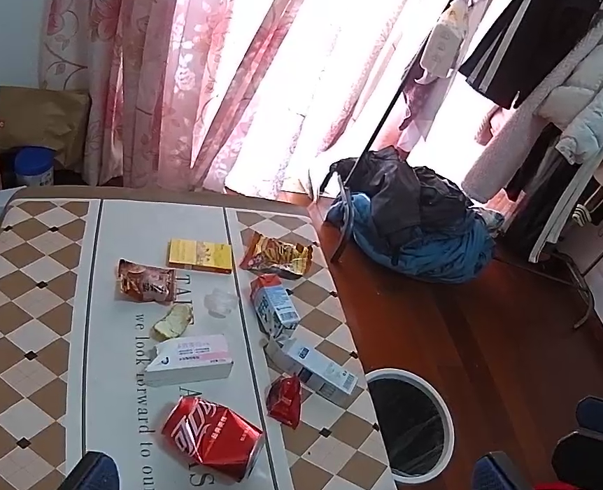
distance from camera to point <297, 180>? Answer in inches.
62.6in, roughly.

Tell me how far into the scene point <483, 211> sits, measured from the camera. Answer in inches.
58.7in.

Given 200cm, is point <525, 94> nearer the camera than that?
yes

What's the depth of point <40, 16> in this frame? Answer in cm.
The camera is 96.0cm from point <40, 16>.

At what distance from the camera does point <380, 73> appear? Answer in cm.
131.8cm from the camera.

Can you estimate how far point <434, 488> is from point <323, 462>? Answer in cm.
66.6cm or so.

